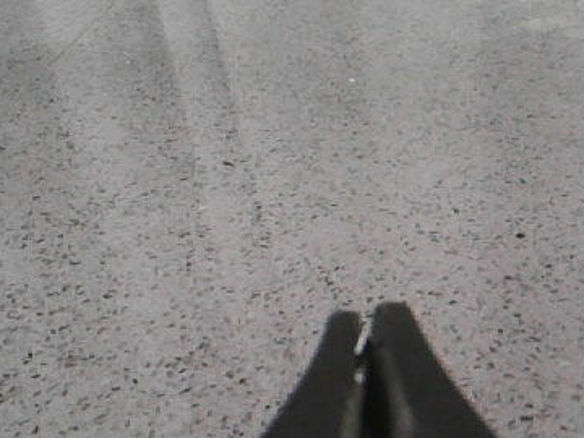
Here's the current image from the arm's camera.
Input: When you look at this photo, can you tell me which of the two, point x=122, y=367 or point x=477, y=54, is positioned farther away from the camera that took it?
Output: The more distant is point x=477, y=54.
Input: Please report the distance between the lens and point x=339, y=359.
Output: Looks like 9.8 centimeters.
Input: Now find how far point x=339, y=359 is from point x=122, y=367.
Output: 15.5 centimeters or so.
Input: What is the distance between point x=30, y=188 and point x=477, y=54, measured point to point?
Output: My estimate is 23.3 centimeters.
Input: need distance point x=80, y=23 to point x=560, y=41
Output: Just about 29.7 centimeters.
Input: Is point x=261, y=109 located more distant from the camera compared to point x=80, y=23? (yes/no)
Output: no
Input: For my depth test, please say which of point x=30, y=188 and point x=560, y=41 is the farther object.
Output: Point x=560, y=41 is further.
